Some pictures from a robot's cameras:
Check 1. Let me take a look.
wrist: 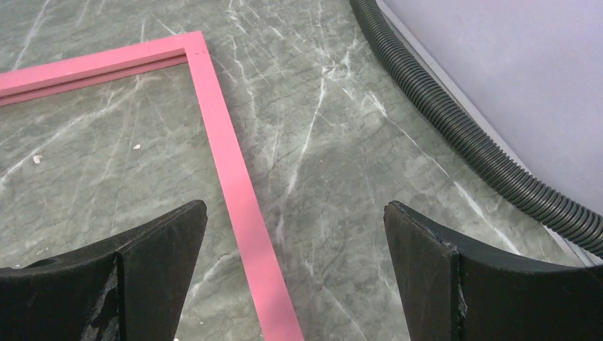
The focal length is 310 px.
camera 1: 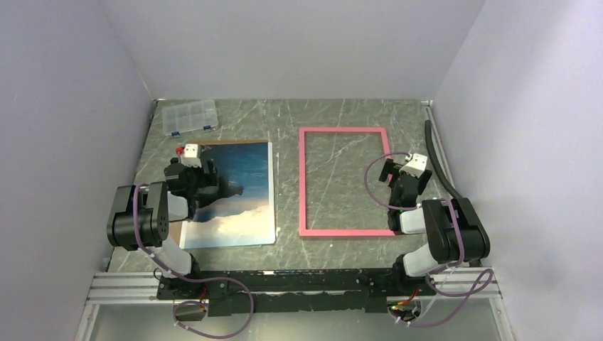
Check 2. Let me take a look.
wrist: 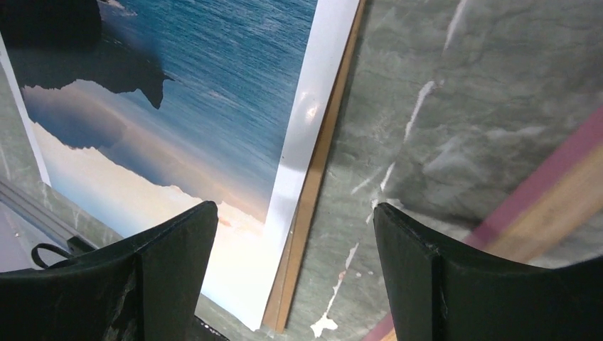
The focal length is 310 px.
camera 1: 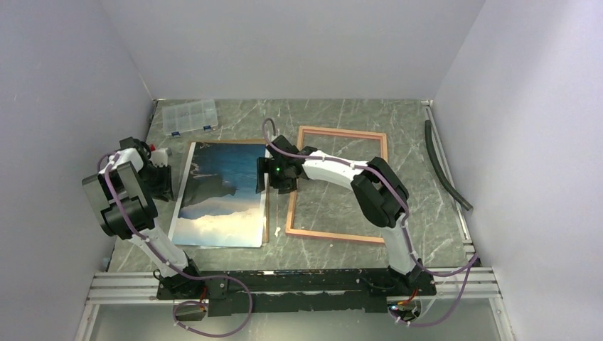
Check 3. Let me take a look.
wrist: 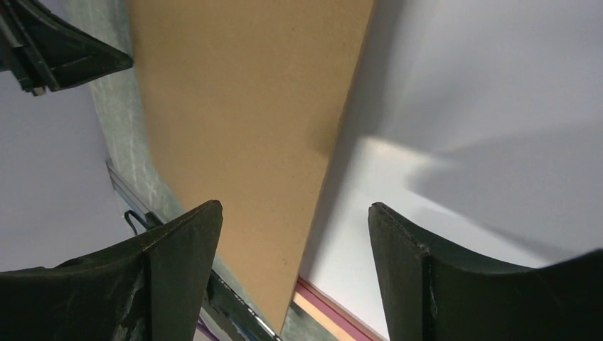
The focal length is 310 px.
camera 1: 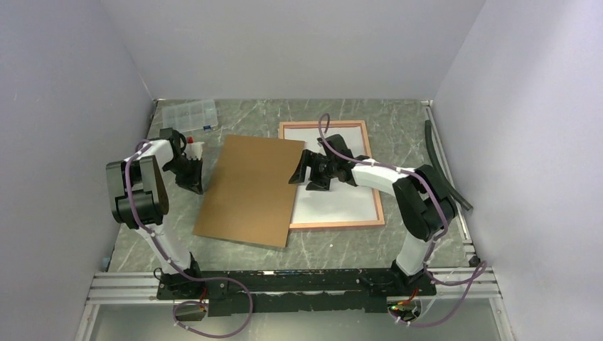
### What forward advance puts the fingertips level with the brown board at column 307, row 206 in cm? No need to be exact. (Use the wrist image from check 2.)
Only counting the approach direction, the brown board at column 307, row 206 is forward of the fingertip plane by 2 centimeters.

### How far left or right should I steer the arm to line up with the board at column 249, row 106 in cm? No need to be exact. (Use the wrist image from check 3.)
The TCP must translate sideways to align with the board at column 249, row 106, by 3 centimeters to the left.

